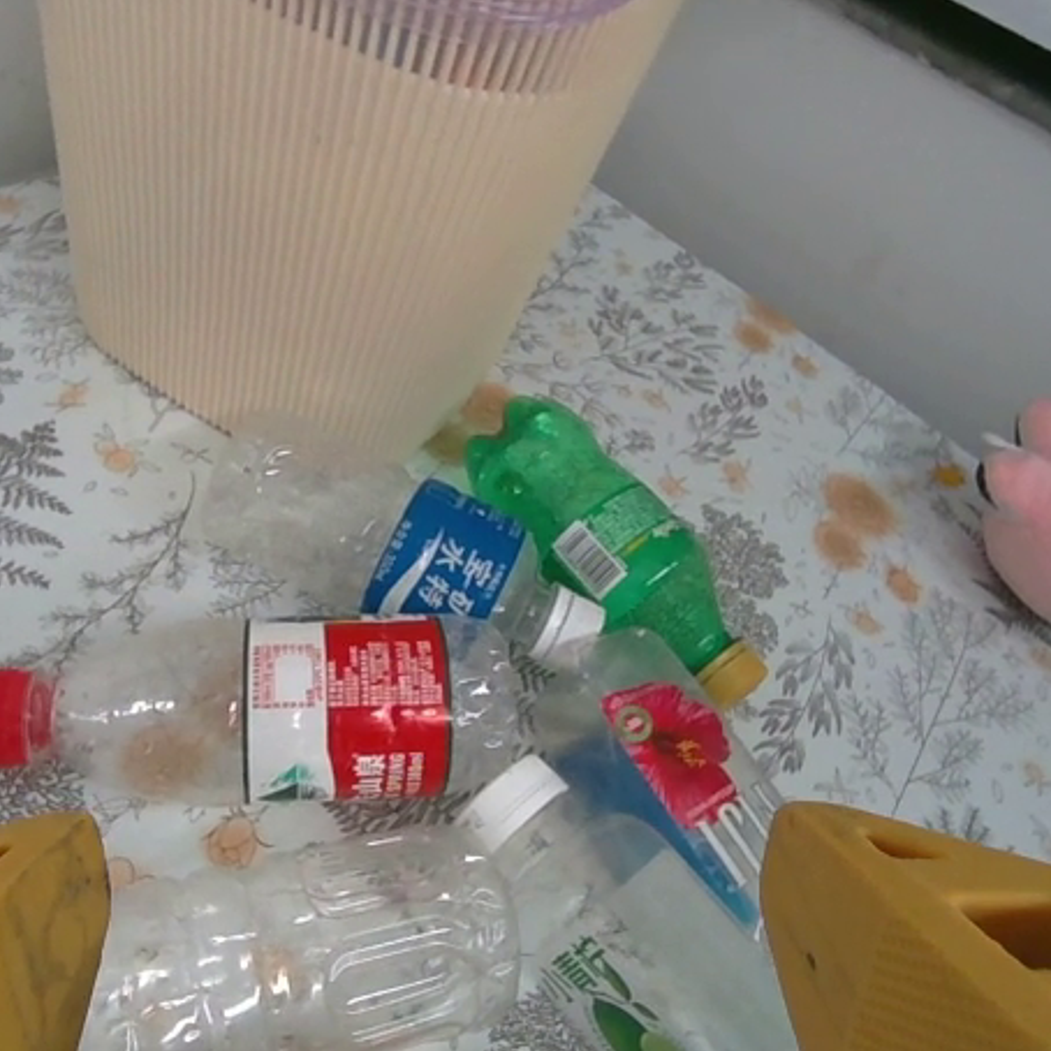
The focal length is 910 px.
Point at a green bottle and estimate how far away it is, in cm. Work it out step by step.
Location: (614, 542)
Edges: (501, 433), (753, 686)
Size in pixels = sqrt((753 - 501)^2 + (686 - 433)^2) = 357 px
Real size ≈ 15.1 cm
Depth = focal length * real size / size in pixels = 910 * 15.1 / 357 = 38.5 cm
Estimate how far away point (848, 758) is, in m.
0.40
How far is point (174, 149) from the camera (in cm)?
33.6
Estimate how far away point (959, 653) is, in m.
0.46
